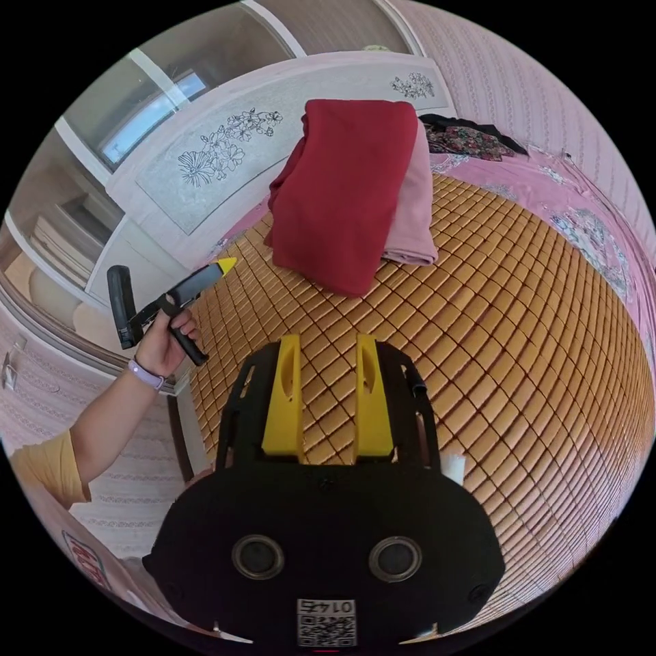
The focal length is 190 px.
pixel x=458, y=198 observed depth (centimeters): 29
line length pixel x=176, y=212 to pixel x=415, y=338 (centimeters): 79
pixel x=350, y=297 depth estimate (centimeters): 28
pixel x=176, y=212 depth (centimeters): 45
pixel x=476, y=314 distance from viewpoint (centimeters): 20
nearer to lens (pixel x=216, y=314 / pixel x=415, y=338): pixel x=415, y=338
